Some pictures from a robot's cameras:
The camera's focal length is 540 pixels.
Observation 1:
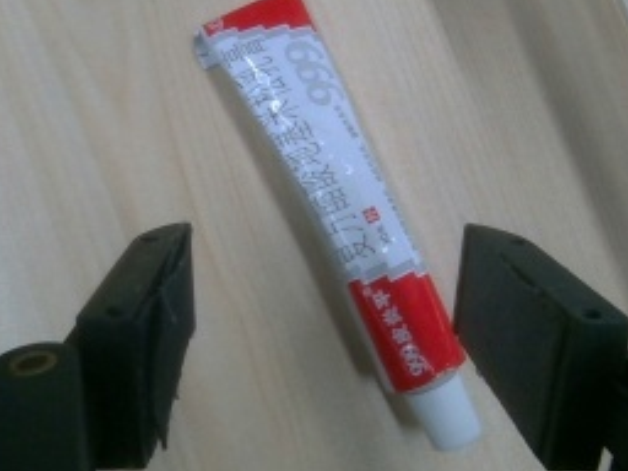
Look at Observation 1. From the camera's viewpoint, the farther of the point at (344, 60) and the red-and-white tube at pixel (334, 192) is the point at (344, 60).
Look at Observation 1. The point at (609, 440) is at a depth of 2.9 in.
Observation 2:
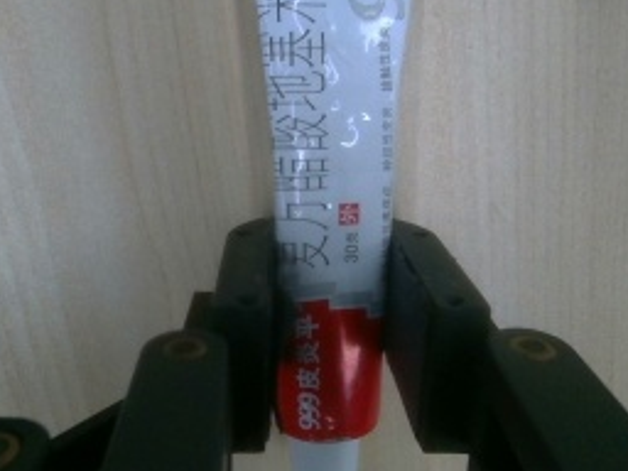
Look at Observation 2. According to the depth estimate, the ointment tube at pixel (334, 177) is 3.0 in from the camera.
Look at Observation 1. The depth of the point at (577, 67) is 6.5 in.
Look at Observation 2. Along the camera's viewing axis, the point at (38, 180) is 4.1 in out.
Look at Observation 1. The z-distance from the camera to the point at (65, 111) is 5.7 in.
